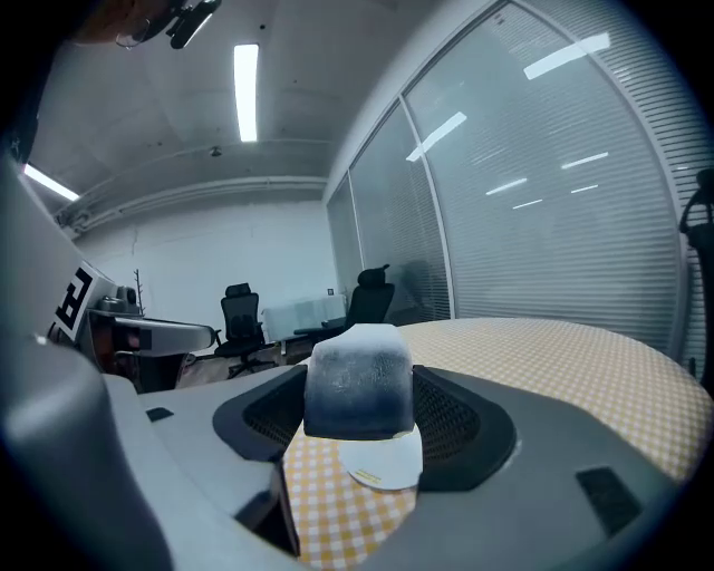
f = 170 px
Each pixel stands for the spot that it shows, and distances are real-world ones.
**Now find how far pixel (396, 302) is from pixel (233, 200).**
3168 millimeters

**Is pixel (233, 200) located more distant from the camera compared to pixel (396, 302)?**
yes

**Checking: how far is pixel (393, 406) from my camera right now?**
78 millimeters

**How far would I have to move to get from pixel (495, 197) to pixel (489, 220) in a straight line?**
109 millimeters

